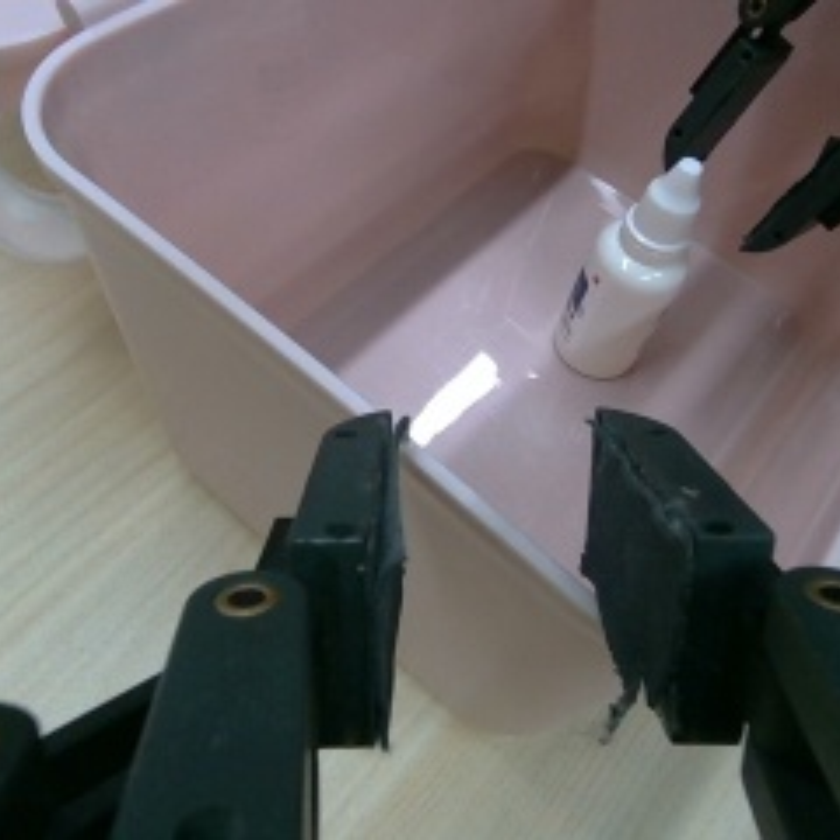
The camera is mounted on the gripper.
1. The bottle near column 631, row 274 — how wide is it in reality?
roughly 28mm
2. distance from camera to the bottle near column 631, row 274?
Maybe 227mm.
